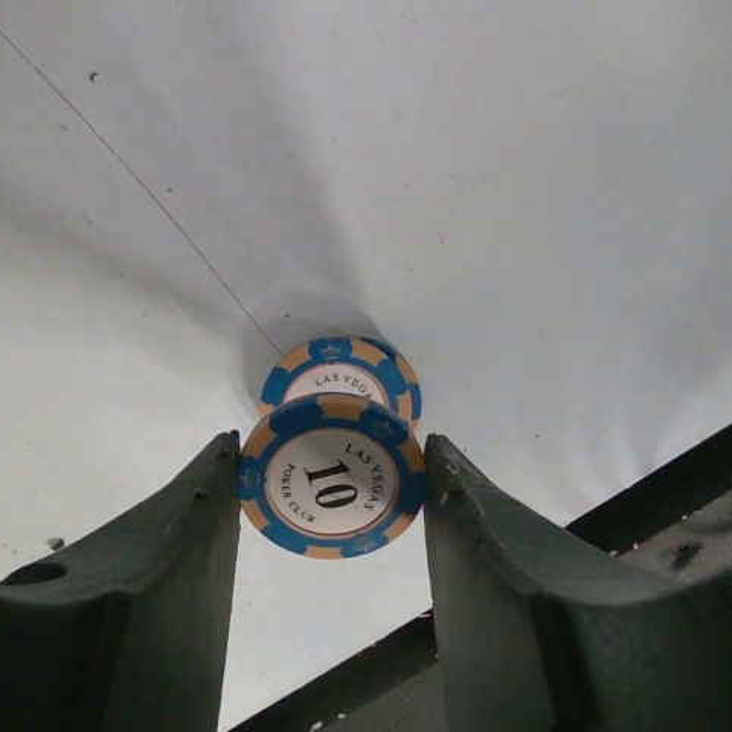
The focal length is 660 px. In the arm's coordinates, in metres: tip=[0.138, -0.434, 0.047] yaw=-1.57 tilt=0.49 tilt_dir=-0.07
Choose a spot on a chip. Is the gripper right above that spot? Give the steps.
Chip: pixel (333, 461)
Spot straight below the gripper: (338, 450)
Offset right in the image: about -0.001 m
Offset up in the image: about 0.006 m
Image right, in the arm's axes = (cos(yaw), sin(yaw)) = (cos(-1.57), sin(-1.57)) = (0.001, -1.000)
Image up, in the arm's axes = (-sin(yaw), cos(yaw)) = (1.000, 0.001)
Move = offset right * image right + offset up * image up = -0.001 * (0.001, -1.000) + 0.006 * (1.000, 0.001) = (0.006, 0.001) m
Goal = tip + move = (0.138, -0.434) + (0.006, 0.001) = (0.144, -0.433) m
Length of the move = sqrt(0.006^2 + 0.001^2) = 0.006 m
Lined up (within 0.02 m)? 0.006 < 0.02, so yes
